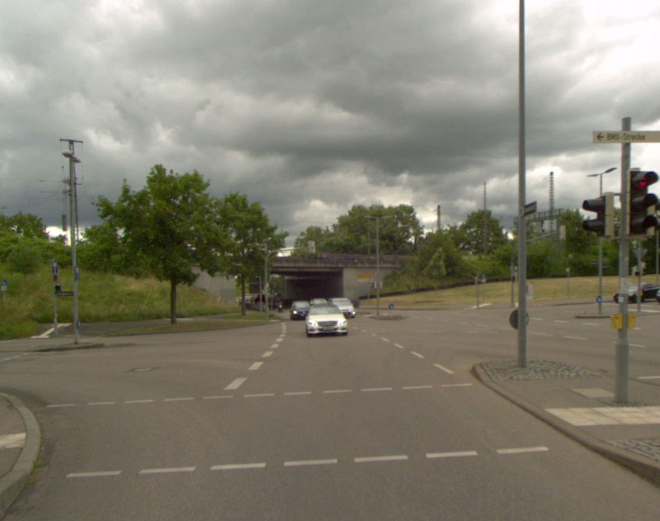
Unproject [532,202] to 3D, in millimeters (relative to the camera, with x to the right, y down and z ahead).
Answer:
(3705, -1031, 9301)

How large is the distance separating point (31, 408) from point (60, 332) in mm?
23048

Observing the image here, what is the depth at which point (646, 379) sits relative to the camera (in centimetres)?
876

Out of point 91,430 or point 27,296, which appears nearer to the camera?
point 91,430

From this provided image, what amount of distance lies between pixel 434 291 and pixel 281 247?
75.4ft

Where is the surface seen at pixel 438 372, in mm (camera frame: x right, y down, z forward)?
(2279, 2331, 10344)

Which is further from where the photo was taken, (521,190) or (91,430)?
(521,190)

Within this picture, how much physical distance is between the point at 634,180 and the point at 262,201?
136 ft

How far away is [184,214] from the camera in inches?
1252

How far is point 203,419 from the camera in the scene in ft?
25.7

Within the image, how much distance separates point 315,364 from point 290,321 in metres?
26.0

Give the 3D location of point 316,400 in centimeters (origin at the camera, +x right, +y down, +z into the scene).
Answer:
(-22, 245, 879)

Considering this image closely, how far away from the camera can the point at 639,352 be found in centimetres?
1214

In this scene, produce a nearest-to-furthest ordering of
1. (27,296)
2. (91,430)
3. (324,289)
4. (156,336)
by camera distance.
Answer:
(91,430) < (156,336) < (27,296) < (324,289)

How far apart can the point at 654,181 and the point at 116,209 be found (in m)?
31.2

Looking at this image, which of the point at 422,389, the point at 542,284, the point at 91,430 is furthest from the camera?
the point at 542,284

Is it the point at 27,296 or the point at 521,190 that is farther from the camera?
the point at 27,296

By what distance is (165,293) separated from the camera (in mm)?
48354

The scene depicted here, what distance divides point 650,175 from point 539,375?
4.20m

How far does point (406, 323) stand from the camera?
93.7 feet

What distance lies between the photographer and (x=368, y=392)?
8684 millimetres

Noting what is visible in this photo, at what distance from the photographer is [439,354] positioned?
1339 centimetres

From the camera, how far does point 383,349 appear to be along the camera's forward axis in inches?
614
